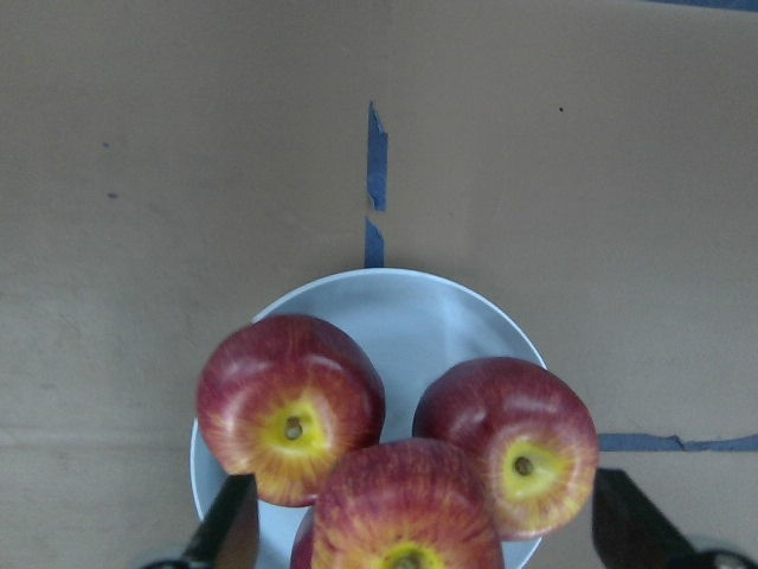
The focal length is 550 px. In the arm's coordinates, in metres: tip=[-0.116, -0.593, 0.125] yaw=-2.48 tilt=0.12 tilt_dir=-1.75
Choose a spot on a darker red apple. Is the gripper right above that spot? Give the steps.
Darker red apple: at (400, 504)
Where the gripper would land: (421, 482)
Gap right in the picture ≈ -0.006 m
Gap up in the picture ≈ -0.006 m
Picture right, in the arm's axes = (cos(yaw), sin(yaw)) = (cos(-2.48), sin(-2.48)) = (-0.789, -0.614)
Picture up, in the arm's axes = (-sin(yaw), cos(yaw)) = (0.614, -0.789)
Move = gap right * picture right + gap up * picture up = -0.006 * (-0.789, -0.614) + (-0.006) * (0.614, -0.789) = (0.001, 0.008) m
New position = tip + move = (-0.116, -0.593) + (0.001, 0.008) = (-0.115, -0.585) m
Distance to move = sqrt(0.001^2 + 0.008^2) = 0.008 m
Lined up (within 0.02 m)? 0.008 < 0.02, so yes
